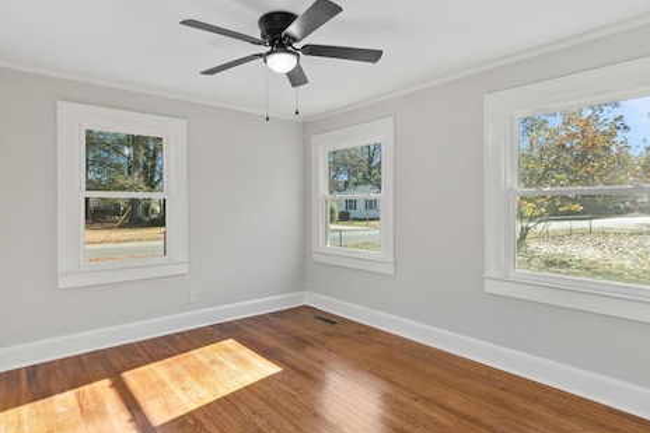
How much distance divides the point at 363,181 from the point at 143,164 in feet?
7.76

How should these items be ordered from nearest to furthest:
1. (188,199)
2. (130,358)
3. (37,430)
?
(37,430) < (130,358) < (188,199)

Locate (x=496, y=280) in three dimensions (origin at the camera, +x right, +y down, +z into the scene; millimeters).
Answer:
(1385, 515, 3289)

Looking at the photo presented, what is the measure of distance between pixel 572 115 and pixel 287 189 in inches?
122

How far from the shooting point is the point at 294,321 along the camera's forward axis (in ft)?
14.5

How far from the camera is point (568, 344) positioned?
116 inches

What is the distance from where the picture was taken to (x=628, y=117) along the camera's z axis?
2.68 m

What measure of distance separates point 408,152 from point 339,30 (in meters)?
1.66

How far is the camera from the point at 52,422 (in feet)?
7.78

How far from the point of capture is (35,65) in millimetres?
3026

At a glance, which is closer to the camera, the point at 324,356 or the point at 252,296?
the point at 324,356

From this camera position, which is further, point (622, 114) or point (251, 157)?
point (251, 157)

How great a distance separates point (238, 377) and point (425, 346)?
1.74m

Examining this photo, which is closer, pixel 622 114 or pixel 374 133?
pixel 622 114

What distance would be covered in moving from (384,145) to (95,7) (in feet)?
9.25

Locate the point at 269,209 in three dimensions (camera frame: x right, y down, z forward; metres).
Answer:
(-0.70, -0.10, 4.80)

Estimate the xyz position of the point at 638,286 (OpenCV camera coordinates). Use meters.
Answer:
(2.02, 0.45, 2.68)

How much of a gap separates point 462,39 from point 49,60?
10.5ft

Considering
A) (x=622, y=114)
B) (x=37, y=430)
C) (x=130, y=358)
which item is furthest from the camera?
(x=130, y=358)

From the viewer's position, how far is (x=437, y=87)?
3.63 metres

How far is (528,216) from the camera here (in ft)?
10.4

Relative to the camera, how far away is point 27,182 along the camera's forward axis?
3.12 meters

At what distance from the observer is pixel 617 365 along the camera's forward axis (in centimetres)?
273
